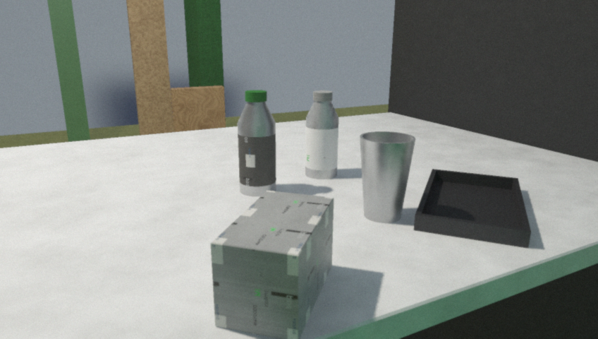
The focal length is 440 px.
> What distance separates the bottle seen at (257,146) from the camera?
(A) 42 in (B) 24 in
B
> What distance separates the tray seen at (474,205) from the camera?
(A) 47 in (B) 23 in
B
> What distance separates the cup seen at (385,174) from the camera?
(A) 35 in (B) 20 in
B
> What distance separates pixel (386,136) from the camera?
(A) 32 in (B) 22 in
B
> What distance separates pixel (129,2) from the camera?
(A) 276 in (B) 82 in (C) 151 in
B
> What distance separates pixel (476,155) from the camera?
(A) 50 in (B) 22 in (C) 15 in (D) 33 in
D
